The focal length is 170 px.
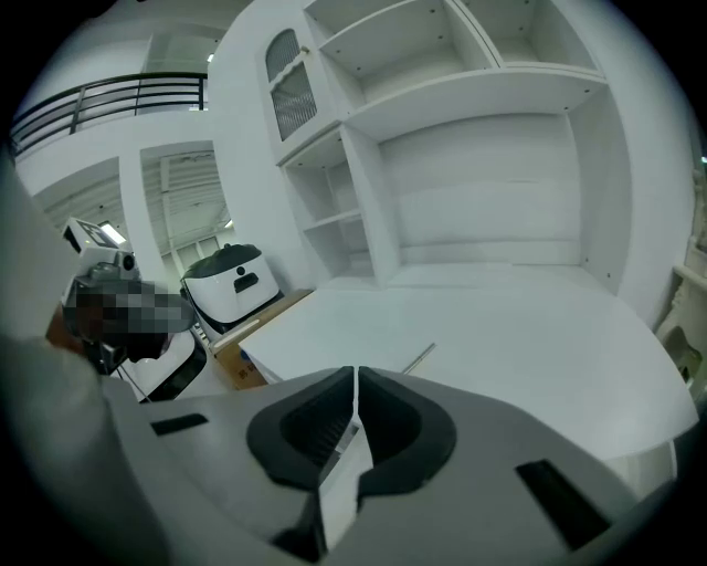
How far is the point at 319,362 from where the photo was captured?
302 millimetres

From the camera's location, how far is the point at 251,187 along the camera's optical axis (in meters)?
1.051

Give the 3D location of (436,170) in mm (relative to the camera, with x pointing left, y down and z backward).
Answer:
(-283, -392, -479)

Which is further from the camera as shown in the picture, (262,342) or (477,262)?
(477,262)

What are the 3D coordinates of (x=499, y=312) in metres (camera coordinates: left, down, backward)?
(-0.304, 0.059, -0.283)

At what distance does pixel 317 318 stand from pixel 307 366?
175 millimetres

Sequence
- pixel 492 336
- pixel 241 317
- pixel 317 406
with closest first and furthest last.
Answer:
pixel 317 406
pixel 492 336
pixel 241 317

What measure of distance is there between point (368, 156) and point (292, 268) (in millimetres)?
907

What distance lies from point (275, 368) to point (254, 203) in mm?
1290

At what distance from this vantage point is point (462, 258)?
54.8 cm

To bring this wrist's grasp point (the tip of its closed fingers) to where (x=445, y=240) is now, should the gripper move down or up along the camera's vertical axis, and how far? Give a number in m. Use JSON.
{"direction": "up", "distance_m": 0.215}

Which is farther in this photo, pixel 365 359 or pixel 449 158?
pixel 449 158

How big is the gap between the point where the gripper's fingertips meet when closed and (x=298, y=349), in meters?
0.287

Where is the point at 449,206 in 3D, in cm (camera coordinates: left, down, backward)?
(-32.9, -27.3, -50.9)

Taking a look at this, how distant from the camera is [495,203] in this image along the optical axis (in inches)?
16.53

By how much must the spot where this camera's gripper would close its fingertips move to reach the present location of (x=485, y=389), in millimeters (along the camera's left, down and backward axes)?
(-181, 88, -60)

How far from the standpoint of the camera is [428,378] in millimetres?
214

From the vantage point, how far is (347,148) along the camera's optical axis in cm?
38.0

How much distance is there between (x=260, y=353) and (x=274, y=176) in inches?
40.24

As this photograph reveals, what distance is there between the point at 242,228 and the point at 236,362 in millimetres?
1273

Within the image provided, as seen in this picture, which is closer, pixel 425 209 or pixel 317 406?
pixel 317 406

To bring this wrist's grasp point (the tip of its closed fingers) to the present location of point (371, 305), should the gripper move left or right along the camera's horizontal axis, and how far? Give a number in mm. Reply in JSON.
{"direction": "right", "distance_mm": 53}

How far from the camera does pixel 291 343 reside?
1.245 ft

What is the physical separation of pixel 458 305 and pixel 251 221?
1.539 meters

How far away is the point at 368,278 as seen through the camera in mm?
645

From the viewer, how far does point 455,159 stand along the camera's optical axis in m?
0.428

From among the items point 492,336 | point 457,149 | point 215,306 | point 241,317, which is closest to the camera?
point 492,336
